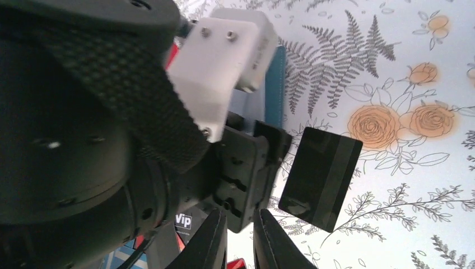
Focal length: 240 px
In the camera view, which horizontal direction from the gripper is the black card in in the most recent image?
right
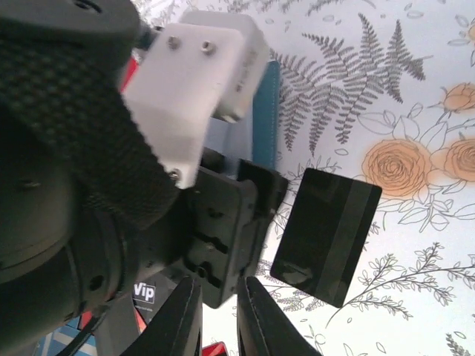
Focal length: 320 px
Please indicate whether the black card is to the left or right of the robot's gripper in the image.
right
